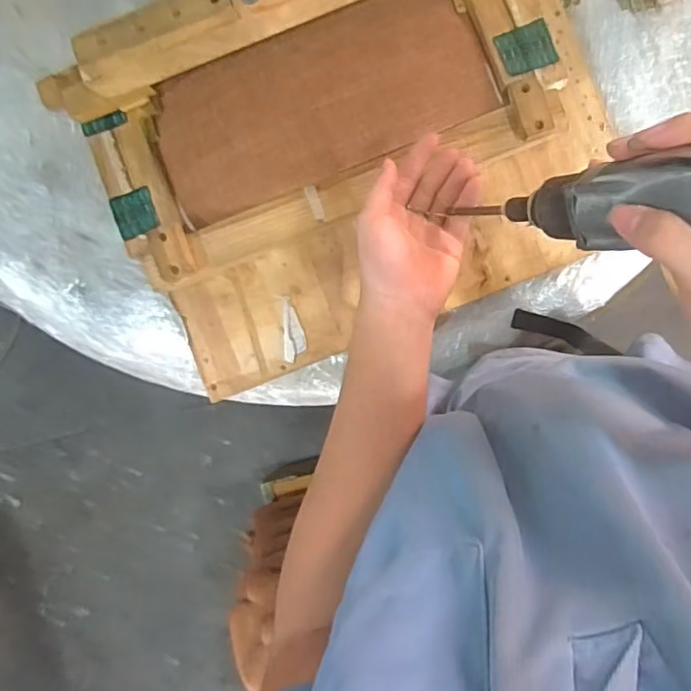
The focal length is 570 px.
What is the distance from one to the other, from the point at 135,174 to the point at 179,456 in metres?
1.139

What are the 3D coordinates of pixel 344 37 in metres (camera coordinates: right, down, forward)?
(0.001, -0.318, 0.559)

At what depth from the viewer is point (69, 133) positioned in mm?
724

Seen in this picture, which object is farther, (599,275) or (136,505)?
(136,505)

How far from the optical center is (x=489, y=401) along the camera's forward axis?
42.9cm

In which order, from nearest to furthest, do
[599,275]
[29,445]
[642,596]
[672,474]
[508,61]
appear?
1. [642,596]
2. [672,474]
3. [508,61]
4. [599,275]
5. [29,445]

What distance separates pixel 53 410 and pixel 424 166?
4.936ft

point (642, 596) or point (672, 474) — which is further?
point (672, 474)

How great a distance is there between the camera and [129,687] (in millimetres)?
1901

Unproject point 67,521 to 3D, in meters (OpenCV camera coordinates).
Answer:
(-0.753, 0.474, 1.846)

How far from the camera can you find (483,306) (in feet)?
2.143

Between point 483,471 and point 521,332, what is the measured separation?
352mm

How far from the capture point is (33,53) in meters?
0.705

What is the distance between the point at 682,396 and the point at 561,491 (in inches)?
7.18

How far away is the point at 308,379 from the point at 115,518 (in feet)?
4.207

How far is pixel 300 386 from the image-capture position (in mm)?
704

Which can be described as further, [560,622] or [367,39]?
[367,39]

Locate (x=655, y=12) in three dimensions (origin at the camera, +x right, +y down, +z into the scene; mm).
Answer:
(347, -373, 551)

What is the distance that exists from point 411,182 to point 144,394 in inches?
50.73

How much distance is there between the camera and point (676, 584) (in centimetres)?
20.5

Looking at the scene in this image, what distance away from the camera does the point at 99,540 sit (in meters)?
1.830

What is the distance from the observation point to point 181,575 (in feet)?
5.828

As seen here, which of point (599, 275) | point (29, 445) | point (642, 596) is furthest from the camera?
point (29, 445)
